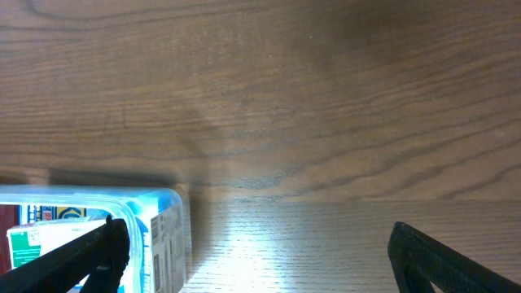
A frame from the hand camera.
To be in line with the container at (x=134, y=204), the fingertips should slide 10.4 cm left.
The approach depth from the fingertips to the container at (x=134, y=204) is about 10.7 cm.
